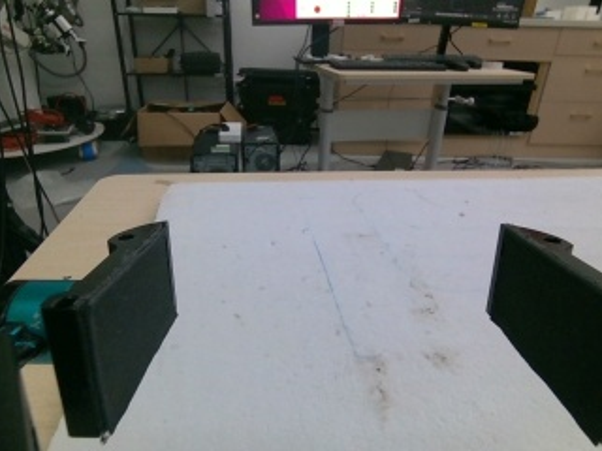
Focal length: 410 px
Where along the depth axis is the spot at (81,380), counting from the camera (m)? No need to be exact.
0.07 m
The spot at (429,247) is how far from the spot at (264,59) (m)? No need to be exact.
3.04 m
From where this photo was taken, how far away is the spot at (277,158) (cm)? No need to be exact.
177 cm
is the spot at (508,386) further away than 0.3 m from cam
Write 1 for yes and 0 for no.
0
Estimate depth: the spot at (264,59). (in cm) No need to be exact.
308 cm
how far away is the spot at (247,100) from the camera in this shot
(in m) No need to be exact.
2.74 m
